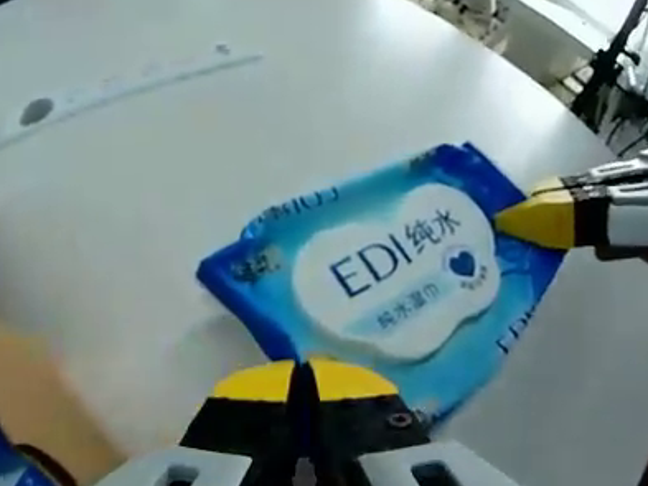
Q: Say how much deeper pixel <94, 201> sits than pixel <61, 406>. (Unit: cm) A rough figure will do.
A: Approx. 7 cm.
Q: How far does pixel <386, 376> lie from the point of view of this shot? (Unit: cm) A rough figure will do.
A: Approx. 12 cm.
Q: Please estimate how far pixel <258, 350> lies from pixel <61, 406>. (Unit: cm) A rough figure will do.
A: Approx. 11 cm.
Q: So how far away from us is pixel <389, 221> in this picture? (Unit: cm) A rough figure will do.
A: Approx. 16 cm.
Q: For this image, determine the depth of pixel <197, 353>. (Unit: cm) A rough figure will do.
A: Approx. 17 cm.
